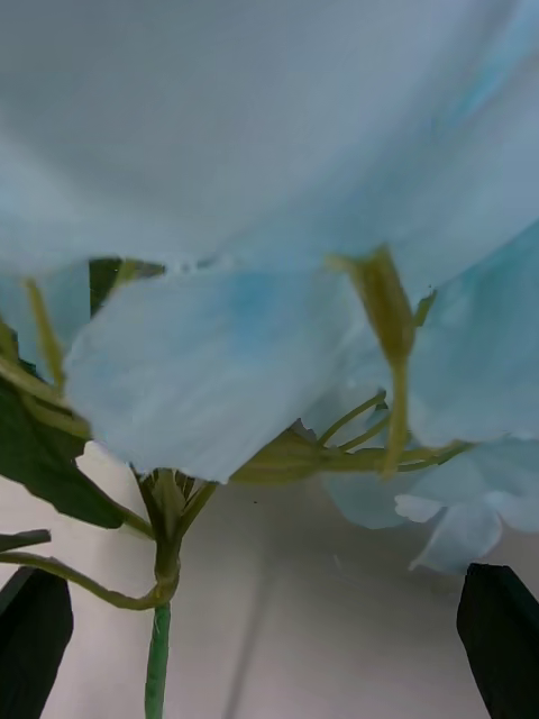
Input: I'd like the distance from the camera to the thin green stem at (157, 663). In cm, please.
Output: 12.6 cm.
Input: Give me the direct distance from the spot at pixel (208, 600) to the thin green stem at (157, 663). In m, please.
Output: 0.022 m.
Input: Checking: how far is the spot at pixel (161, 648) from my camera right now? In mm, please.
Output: 126 mm.
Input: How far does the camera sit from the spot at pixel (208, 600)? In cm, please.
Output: 13.0 cm.
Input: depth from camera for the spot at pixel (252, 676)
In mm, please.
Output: 125 mm.
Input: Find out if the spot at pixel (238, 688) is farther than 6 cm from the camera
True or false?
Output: True.
